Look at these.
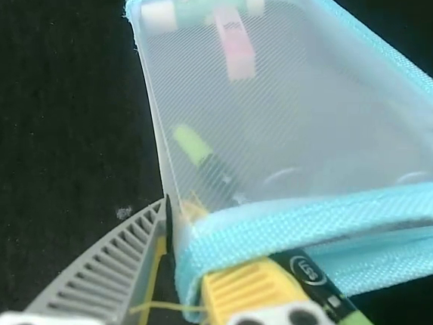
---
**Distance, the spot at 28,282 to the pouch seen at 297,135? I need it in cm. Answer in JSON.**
{"result_cm": 20.4}

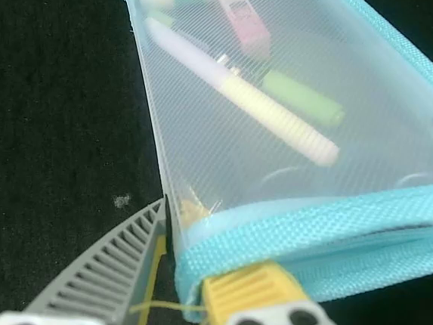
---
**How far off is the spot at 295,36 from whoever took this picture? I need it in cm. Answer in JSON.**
{"result_cm": 20.6}

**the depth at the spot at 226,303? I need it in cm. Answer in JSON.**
{"result_cm": 8.5}

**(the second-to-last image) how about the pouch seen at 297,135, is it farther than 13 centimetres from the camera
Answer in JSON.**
{"result": true}

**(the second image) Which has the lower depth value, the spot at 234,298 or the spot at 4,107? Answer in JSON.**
{"result": "spot at 234,298"}

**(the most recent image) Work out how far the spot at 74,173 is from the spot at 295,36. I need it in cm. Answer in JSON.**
{"result_cm": 16.5}

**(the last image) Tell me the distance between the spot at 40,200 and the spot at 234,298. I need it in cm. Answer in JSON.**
{"result_cm": 18.7}

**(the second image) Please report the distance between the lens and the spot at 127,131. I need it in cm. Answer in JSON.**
{"result_cm": 23.0}

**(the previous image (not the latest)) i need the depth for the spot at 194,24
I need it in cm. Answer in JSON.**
{"result_cm": 24.7}

